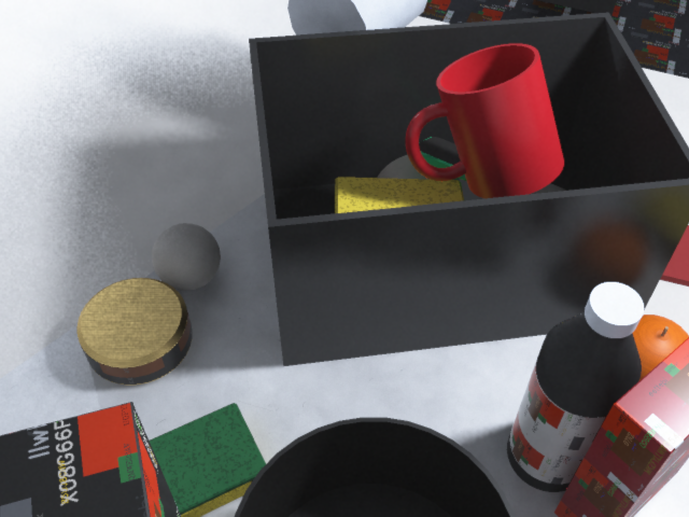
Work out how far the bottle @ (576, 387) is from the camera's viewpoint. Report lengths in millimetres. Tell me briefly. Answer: 466 mm from the camera.
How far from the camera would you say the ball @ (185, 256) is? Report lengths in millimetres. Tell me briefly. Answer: 643 mm or so.
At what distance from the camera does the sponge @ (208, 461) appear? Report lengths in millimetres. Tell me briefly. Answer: It's 560 mm away.
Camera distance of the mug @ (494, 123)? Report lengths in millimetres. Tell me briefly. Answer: Somewhere near 543 mm.
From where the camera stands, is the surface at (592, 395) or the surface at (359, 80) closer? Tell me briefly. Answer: Going with the surface at (592, 395).
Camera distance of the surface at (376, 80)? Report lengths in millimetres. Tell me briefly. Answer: I'd estimate 671 mm.
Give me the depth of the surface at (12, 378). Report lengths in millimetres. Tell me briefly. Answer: It's roughly 630 mm from the lens.
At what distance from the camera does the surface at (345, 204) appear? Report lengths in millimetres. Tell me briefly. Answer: 612 mm, roughly.
